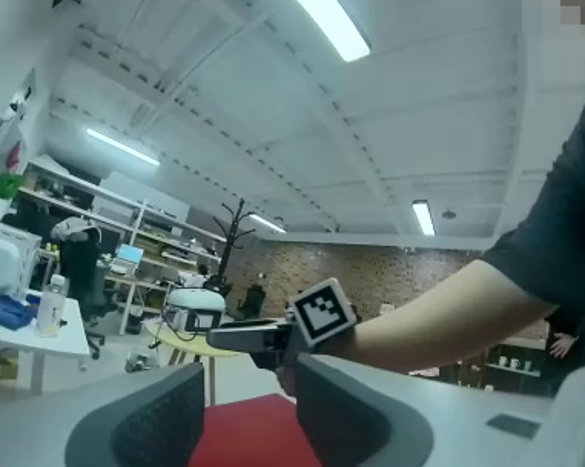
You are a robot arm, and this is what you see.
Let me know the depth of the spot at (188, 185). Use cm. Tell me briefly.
The camera sees the spot at (188, 185) at a depth of 465.9 centimeters.
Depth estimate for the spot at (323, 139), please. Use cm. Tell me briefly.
From the lens, the spot at (323, 139) is about 278.4 centimeters away.
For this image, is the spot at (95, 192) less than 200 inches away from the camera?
Yes.
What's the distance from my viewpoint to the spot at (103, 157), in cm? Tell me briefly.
In camera coordinates, the spot at (103, 157) has a depth of 363.4 centimeters.
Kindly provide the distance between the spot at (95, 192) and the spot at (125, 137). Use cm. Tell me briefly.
The real-world distance between the spot at (95, 192) and the spot at (125, 137) is approximately 109.0 centimeters.
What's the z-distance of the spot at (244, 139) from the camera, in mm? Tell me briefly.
The spot at (244, 139) appears at a camera distance of 3028 millimeters.
